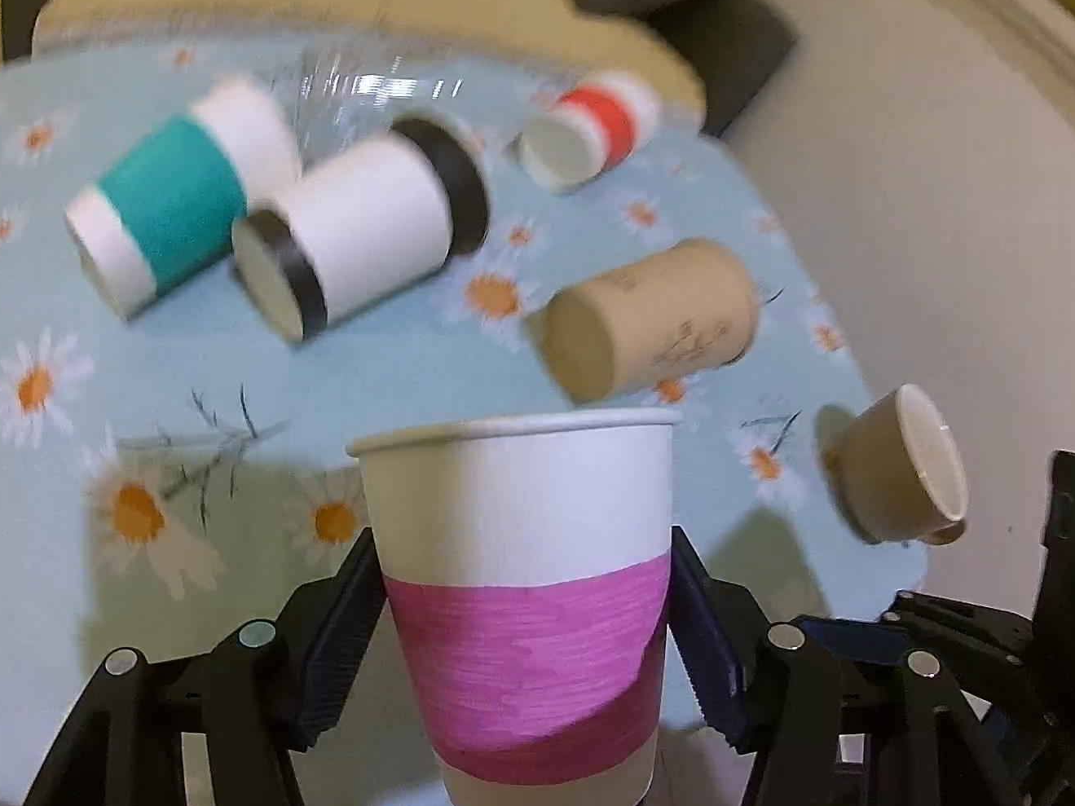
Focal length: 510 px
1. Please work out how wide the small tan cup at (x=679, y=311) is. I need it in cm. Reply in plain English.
A grasp on the small tan cup at (x=679, y=311) requires a jaw opening of about 5.3cm.
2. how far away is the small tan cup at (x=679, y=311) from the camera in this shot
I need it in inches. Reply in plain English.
From where the picture was taken, the small tan cup at (x=679, y=311) is about 8.1in away.
